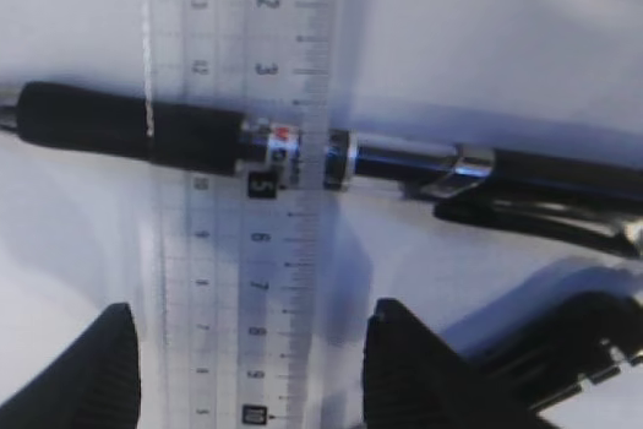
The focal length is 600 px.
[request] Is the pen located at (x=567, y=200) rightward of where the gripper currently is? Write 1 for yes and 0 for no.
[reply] 1
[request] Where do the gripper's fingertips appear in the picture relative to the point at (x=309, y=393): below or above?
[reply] above
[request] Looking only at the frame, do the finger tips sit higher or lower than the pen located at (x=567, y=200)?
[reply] lower
